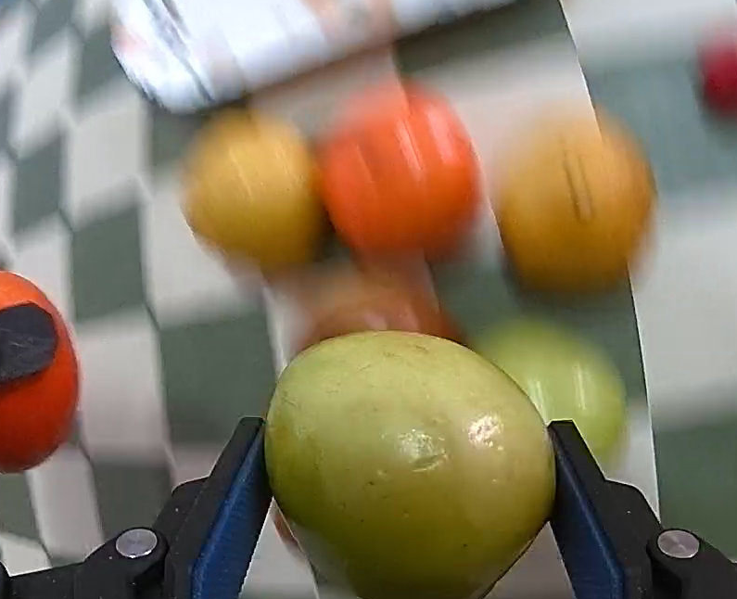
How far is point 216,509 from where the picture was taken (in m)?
0.08

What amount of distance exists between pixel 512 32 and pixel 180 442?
262 mm

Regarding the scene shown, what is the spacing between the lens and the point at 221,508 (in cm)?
8.4

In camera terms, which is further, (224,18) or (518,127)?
(224,18)

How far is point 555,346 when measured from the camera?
0.18 meters

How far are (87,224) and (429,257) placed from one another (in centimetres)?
23.3

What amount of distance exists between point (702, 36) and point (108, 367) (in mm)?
355

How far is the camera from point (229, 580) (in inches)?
3.17

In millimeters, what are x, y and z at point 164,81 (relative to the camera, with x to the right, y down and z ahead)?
(-110, -115, 275)

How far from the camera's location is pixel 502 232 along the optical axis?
0.19 meters

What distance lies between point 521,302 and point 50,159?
1.100ft

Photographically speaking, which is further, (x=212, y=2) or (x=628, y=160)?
(x=212, y=2)

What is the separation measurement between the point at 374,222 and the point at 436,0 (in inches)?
4.54

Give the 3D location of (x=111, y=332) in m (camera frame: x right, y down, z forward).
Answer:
(-0.153, 0.020, 0.317)

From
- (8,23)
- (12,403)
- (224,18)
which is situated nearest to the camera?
(12,403)

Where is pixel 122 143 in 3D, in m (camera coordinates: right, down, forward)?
(-0.153, -0.095, 0.322)

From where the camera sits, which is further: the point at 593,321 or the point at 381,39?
the point at 381,39

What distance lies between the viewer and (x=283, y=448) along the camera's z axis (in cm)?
9.8

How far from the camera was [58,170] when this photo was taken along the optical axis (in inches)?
13.80

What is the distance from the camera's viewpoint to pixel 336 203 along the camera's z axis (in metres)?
0.21

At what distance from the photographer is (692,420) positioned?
0.626ft

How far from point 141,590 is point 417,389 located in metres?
0.05

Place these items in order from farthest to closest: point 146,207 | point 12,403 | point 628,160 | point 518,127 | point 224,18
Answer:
point 146,207 → point 224,18 → point 518,127 → point 628,160 → point 12,403
